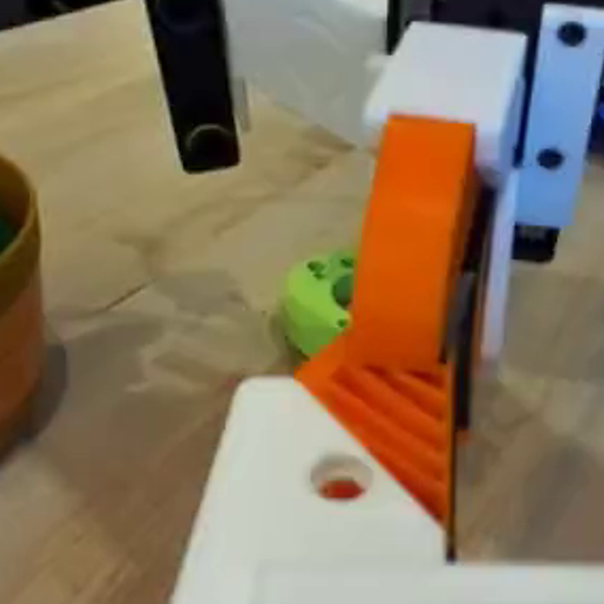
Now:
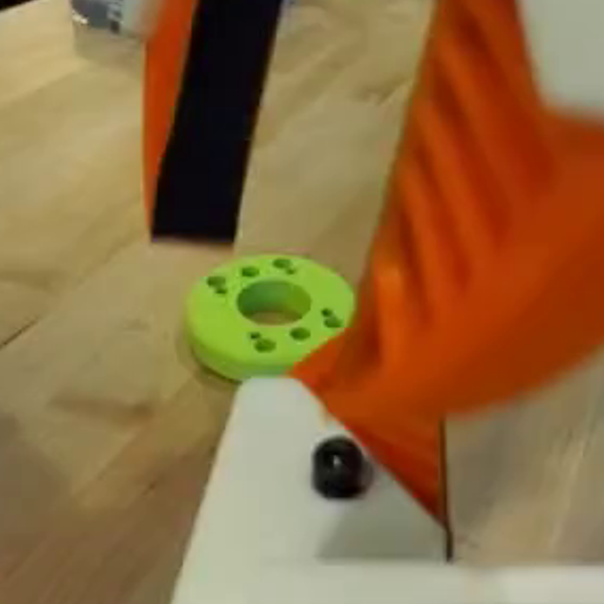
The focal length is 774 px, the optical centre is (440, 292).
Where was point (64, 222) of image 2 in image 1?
[179, 195]
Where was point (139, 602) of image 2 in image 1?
hidden
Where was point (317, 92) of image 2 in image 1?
hidden
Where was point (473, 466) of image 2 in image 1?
[545, 472]
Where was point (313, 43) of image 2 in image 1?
hidden
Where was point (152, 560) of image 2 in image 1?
hidden
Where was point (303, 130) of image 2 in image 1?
hidden
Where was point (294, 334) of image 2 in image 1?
hidden
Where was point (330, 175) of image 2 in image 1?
hidden
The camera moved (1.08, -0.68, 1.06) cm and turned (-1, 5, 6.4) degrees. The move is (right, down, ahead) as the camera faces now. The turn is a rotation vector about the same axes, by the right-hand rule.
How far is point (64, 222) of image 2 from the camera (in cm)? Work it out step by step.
In image 1: (179, 195)
Lens distortion: small
Without the rotation = (179, 195) rotated by (1, -5, -6.4) degrees = (90, 212)
Parallax in x = 90 - 64 = 26 px
Pixels from centre = 90 - 440 = -350 px
Depth = (focal length × move right - pixels from centre × move ahead) / parallax = (774 × 1.08 - (-350) × 1.06) / 26 = (835.92 - (-371)) / 26 = 1206.92 / 26 = 46.4 cm
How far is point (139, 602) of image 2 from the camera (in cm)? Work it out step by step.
In image 1: hidden, so can't triangulate
Depth by eye ≈ 28.7 cm
